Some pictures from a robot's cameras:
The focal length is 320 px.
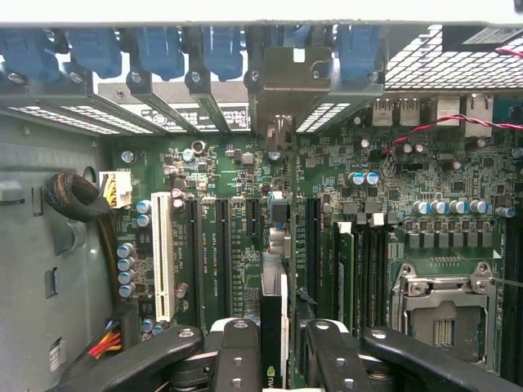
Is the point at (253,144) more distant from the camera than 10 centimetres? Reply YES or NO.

YES.

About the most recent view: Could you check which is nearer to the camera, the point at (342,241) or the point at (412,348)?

The point at (412,348).

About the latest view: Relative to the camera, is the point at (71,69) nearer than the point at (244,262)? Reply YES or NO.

YES.

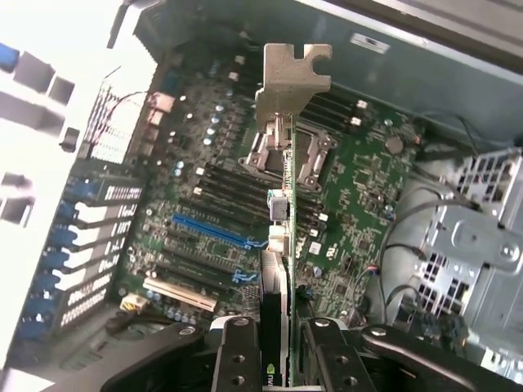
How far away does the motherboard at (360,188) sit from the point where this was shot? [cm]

37.8 centimetres.

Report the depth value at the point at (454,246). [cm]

29.9 centimetres.

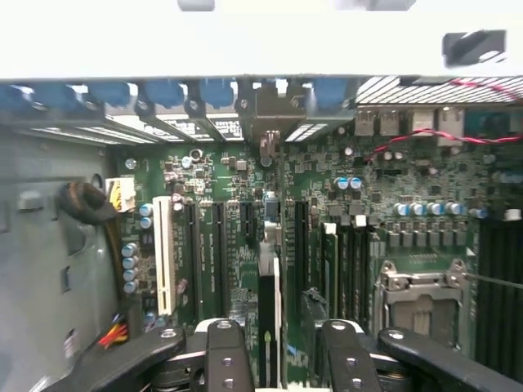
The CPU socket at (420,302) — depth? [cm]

24.9 centimetres.

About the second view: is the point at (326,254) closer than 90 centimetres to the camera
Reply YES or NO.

YES.

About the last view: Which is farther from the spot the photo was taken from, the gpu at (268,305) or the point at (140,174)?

The point at (140,174).

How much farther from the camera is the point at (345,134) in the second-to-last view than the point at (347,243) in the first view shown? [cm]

17.3 centimetres.

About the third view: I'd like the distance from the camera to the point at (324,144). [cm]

24.0 centimetres.

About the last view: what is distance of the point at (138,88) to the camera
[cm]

12.4 centimetres.

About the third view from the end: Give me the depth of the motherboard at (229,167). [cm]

22.1 centimetres.

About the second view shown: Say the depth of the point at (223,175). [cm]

37.5 centimetres.

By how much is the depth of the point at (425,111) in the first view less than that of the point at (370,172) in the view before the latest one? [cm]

17.5 centimetres.

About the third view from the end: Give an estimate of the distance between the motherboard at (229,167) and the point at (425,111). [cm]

13.2 centimetres.

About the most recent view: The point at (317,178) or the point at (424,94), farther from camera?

The point at (317,178).

